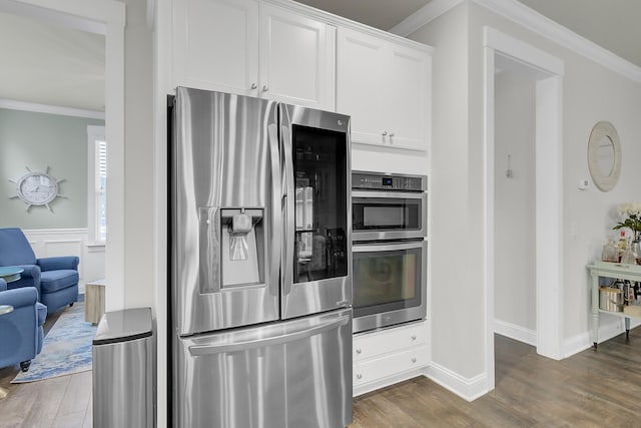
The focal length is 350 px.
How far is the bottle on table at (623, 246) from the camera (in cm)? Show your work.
Edges: (624, 229), (622, 262)
Actual size ≈ 30.9 cm
Apparent size = sqrt((624 - 622)^2 + (262 - 229)^2) = 33 px
Depth = focal length * actual size / apparent size = 350 * 30.9 / 33 = 327.7 cm
